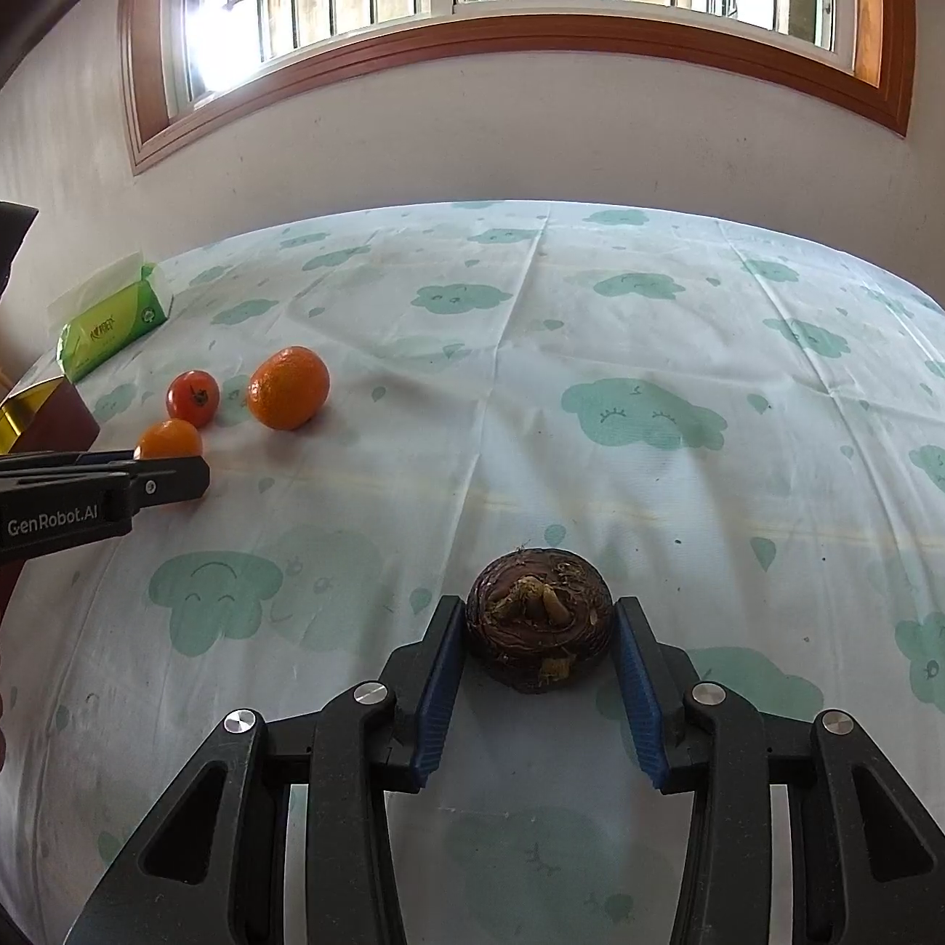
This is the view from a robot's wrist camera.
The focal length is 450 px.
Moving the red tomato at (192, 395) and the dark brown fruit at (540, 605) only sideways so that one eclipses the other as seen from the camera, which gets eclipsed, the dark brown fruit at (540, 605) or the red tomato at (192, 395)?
the red tomato
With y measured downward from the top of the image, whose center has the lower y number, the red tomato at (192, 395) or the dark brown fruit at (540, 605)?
the red tomato
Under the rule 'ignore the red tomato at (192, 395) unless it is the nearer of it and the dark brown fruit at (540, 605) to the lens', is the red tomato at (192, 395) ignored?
yes
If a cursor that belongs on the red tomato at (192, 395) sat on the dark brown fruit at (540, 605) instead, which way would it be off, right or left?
right
